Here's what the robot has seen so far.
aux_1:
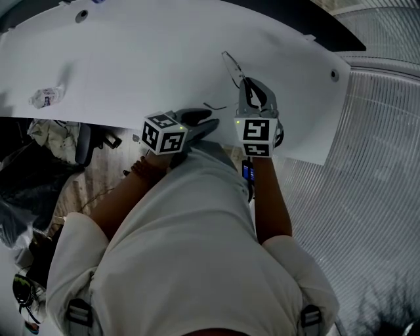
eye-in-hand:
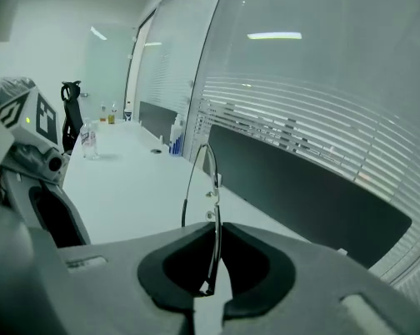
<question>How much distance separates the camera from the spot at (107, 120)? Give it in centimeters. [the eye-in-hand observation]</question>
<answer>113.1</answer>
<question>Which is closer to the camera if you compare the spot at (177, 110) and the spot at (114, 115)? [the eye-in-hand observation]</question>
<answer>spot at (177, 110)</answer>
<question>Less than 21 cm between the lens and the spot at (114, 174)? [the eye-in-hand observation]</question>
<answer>no</answer>
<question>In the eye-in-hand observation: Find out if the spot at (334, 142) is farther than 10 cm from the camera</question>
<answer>yes</answer>
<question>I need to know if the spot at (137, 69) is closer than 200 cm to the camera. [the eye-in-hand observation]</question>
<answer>yes</answer>
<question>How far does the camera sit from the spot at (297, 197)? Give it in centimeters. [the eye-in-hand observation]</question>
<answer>33.8</answer>
